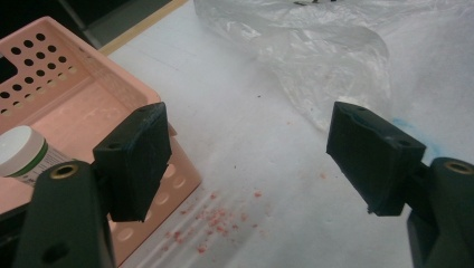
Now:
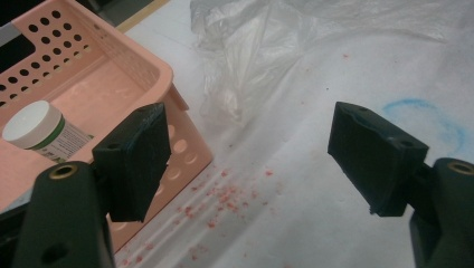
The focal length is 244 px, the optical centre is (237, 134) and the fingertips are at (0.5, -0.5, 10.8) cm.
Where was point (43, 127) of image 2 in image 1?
[24, 154]
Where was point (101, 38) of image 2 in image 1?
[86, 60]
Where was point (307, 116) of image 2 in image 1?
[294, 136]
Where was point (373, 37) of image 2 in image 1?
[353, 61]
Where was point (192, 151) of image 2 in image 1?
[181, 174]
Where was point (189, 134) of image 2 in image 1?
[178, 158]
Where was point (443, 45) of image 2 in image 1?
[415, 67]
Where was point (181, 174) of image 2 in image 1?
[170, 198]
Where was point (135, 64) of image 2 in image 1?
[122, 85]
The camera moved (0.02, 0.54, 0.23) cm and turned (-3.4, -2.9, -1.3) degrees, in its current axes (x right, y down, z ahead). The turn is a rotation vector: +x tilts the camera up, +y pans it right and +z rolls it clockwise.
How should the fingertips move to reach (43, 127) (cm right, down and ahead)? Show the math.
Same point in image 1: (24, 154)
Lens distortion: small
Corrected for the turn = (24, 154) rotated by (3.4, 2.9, 1.3) degrees = (45, 134)
Parallax in y = 134 − 127 = 7 px, too small to triangulate
Depth ≈ 18.5 cm
Right of the camera ≈ -14.9 cm
Down from the camera ≈ -0.5 cm
From the fingertips = (right, down, depth) − fingertips = (-14.9, -0.5, 18.5) − (0.5, -0.5, 10.8) = (-15.4, 0.0, 7.7) cm
Between the fingers? no
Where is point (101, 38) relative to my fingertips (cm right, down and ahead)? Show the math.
Same point in image 1: (86, 60)
Lens distortion: small
Corrected for the turn = (86, 60) rotated by (3.4, 2.9, 1.3) degrees = (102, 43)
Parallax in y = 43 − 38 = 5 px, too small to triangulate
Depth ≈ 24.8 cm
Right of the camera ≈ -14.0 cm
Down from the camera ≈ -9.9 cm
From the fingertips = (right, down, depth) − fingertips = (-14.0, -9.9, 24.8) − (0.5, -0.5, 10.8) = (-14.5, -9.4, 14.0) cm
Between the fingers? no
